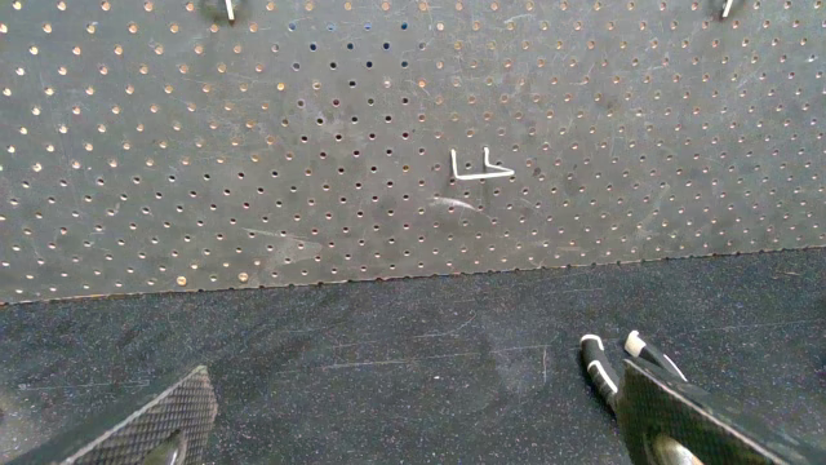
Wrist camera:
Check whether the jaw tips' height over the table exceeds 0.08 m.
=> yes
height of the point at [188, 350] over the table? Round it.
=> roughly 0.00 m
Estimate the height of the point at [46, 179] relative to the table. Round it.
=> roughly 0.11 m
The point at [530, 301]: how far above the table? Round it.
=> roughly 0.00 m
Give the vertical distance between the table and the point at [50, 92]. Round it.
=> roughly 0.17 m
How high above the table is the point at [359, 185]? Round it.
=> roughly 0.09 m
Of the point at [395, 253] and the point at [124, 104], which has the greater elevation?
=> the point at [124, 104]
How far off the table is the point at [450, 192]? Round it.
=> roughly 0.08 m
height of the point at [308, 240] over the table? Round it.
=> roughly 0.04 m
